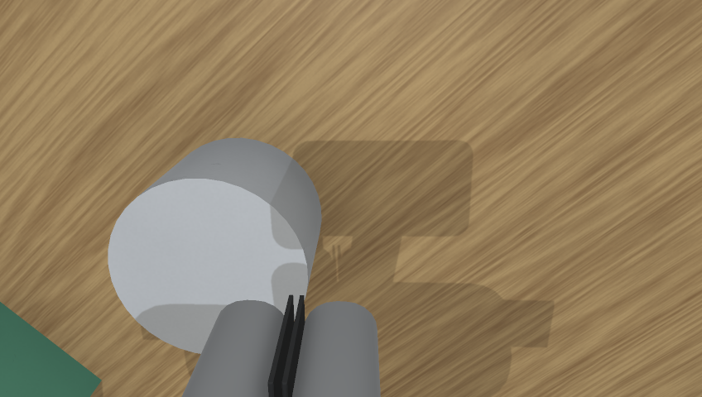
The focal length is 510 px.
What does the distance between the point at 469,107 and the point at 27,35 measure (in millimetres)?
131

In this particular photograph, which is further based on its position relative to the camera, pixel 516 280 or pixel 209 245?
pixel 516 280

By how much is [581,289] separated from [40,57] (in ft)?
0.61

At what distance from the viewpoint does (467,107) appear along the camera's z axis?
0.496 feet

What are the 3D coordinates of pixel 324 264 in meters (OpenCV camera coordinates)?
(-0.009, 0.022, 0.172)

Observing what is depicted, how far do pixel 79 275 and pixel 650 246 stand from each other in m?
0.19

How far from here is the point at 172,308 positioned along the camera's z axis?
134 mm

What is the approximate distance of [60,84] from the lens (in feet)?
0.50

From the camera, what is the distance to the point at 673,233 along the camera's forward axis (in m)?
0.16

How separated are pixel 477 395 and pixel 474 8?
13.6 centimetres

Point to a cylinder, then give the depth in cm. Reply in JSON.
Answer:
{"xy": [215, 239], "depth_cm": 12.6}

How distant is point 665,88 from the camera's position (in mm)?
147

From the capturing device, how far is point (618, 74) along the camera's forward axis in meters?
0.15

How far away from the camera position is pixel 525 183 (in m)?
0.16

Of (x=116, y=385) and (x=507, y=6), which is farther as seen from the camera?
(x=116, y=385)

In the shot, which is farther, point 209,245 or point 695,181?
point 695,181

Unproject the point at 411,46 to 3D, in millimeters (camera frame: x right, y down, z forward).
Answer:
(17, -43, 145)

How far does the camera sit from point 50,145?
0.525 ft
